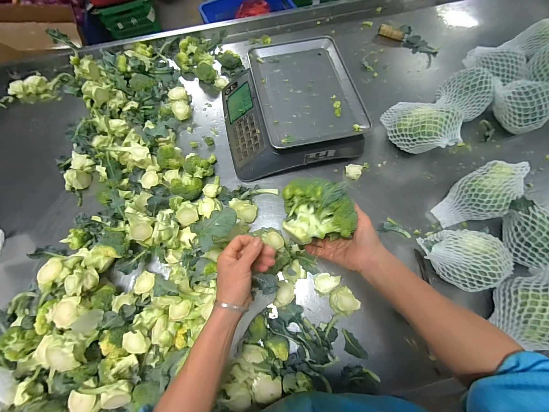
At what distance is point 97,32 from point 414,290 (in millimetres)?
2339

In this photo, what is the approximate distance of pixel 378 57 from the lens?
0.74 meters

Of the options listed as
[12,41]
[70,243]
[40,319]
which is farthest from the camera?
[12,41]

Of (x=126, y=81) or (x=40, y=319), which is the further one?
(x=126, y=81)

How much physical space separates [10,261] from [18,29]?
1.49 metres

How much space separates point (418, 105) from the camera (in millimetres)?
589

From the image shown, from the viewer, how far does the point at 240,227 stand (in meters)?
0.54

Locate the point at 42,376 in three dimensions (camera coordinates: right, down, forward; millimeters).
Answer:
(-446, 328, 454)

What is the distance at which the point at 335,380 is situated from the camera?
1.504ft

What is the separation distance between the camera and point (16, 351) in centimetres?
44.4

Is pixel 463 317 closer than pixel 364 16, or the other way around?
pixel 463 317

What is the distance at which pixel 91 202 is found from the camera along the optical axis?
0.60 meters

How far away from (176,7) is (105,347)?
2.61 metres

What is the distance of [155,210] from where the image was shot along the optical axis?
0.55 meters

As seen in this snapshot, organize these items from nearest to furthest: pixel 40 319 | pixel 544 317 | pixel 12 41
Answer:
pixel 544 317 → pixel 40 319 → pixel 12 41

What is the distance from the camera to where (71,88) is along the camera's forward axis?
0.61 meters

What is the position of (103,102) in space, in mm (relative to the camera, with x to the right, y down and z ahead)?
(-477, -290, 659)

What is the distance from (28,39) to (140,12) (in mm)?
693

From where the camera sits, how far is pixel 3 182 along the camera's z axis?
632 millimetres

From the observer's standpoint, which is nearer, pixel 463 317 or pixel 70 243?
pixel 463 317

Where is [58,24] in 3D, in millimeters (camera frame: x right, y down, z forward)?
(-1234, -1036, 1347)

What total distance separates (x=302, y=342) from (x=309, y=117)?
0.49 metres

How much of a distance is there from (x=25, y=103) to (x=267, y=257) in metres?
0.90
